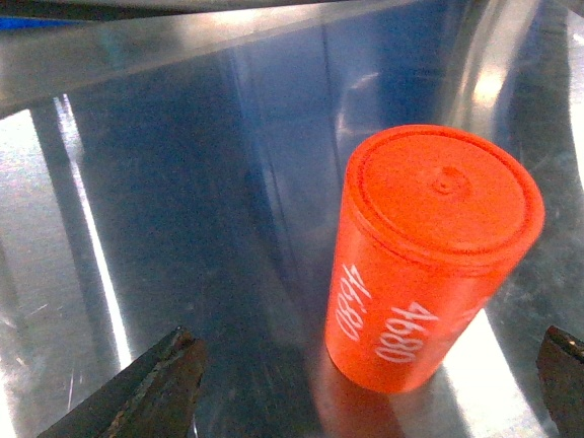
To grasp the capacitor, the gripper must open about 4.6 cm.
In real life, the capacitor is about 8.4 cm long.
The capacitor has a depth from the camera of 8.7 cm.
